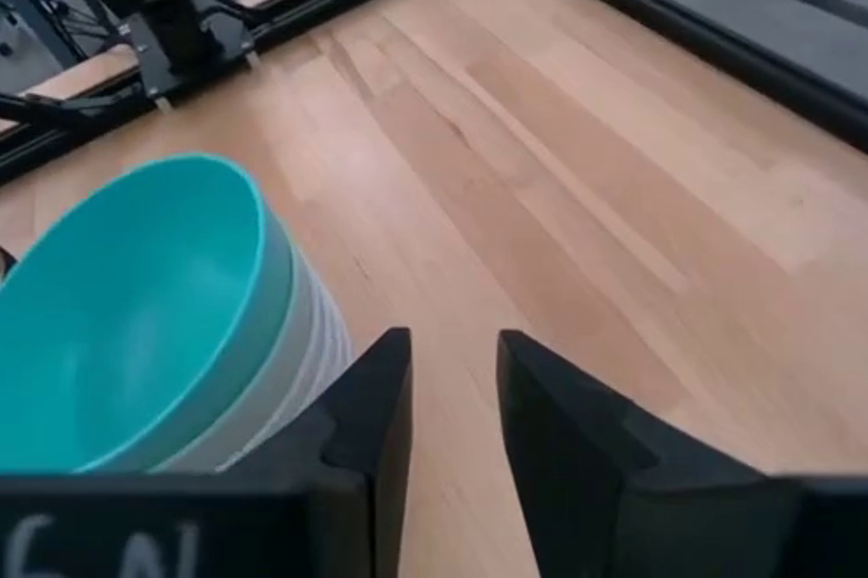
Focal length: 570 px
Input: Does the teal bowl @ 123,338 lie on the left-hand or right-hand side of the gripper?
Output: left
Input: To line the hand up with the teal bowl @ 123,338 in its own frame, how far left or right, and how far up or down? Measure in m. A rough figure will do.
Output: 0.15 to the left and 0.08 down
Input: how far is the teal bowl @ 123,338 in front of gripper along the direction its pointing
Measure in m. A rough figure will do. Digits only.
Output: 0.15
